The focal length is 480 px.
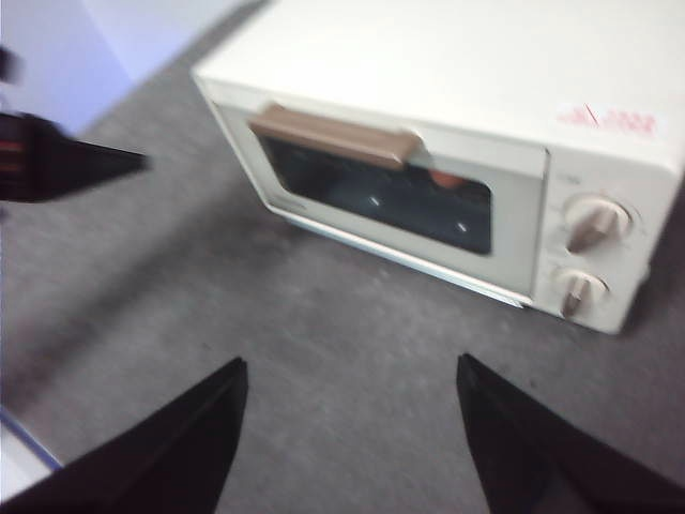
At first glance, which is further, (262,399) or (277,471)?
(262,399)

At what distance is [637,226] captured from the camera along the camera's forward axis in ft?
0.889

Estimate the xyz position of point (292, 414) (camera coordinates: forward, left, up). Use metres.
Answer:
(0.416, 0.050, -0.137)

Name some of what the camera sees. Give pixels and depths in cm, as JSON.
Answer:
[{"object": "oven", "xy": [428, 64], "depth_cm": 32.3}]

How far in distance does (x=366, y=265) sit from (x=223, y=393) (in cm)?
39.5

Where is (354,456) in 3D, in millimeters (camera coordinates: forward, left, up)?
(384, -3, -160)

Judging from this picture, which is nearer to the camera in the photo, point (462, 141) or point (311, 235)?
point (462, 141)

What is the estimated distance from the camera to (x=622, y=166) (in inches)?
9.70

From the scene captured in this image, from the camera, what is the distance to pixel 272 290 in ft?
1.645

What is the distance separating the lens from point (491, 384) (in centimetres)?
10.3

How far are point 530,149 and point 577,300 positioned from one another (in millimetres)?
117

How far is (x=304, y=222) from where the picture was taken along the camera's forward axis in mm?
514

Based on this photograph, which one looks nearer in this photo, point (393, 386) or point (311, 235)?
point (393, 386)

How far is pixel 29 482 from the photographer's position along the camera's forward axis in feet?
1.432

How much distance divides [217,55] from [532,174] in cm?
27.6

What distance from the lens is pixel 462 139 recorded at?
0.958ft

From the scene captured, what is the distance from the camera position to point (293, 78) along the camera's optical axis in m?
0.353

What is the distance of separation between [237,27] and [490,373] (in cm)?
91.5
